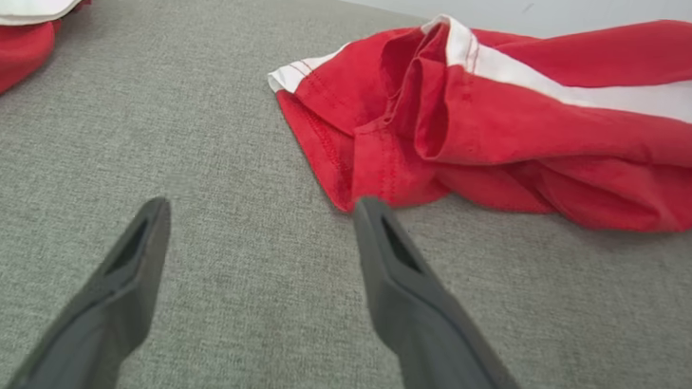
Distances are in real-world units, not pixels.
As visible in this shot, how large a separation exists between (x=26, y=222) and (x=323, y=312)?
11.5 cm

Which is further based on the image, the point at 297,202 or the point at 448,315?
the point at 297,202

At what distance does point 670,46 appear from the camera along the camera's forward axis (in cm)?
26.0

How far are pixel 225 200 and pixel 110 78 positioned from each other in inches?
4.00

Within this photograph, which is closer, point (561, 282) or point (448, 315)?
point (448, 315)

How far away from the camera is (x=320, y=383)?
15.4 cm

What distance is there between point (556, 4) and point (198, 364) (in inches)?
24.64

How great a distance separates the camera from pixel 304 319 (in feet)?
0.541

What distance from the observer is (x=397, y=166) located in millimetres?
194

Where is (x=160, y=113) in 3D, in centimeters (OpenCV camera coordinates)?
(-8.9, -3.9, 21.0)

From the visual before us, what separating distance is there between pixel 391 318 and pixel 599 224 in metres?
0.173

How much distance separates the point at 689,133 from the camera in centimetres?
23.0

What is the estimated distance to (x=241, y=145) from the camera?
0.209 meters

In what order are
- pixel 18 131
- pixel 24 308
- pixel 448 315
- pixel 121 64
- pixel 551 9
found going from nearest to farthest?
1. pixel 448 315
2. pixel 24 308
3. pixel 18 131
4. pixel 121 64
5. pixel 551 9

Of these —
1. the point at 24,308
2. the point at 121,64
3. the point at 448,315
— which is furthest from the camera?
the point at 121,64

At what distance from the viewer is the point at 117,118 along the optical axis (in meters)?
0.200

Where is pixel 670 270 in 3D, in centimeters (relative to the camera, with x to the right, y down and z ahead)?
(14.4, 3.4, 23.5)

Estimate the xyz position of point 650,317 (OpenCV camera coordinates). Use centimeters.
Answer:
(12.2, 5.0, 21.3)

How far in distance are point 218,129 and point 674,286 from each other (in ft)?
0.703

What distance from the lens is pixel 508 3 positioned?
602 millimetres

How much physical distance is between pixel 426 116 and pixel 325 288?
0.078m

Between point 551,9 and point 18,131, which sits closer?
point 18,131

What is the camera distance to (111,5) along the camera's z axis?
0.923 feet
